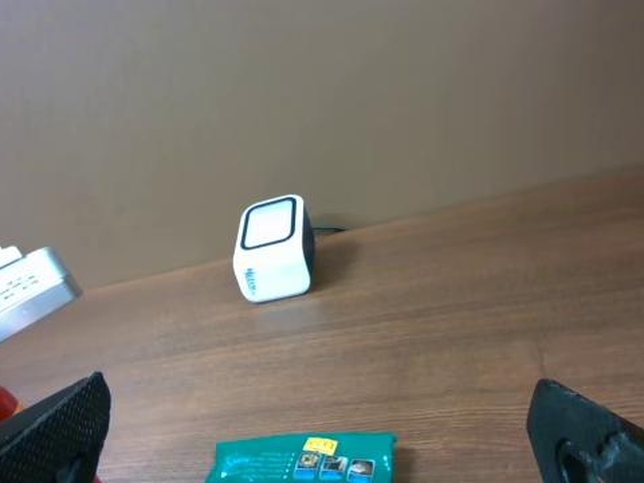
The distance from the camera to pixel (637, 235) is 42.1 centimeters.
The distance from the camera to pixel (596, 435) is 7.3 centimeters.
The distance from the camera to pixel (71, 108) is 60.9 centimeters.
The distance from the camera to pixel (541, 35) is 49.4 centimeters.
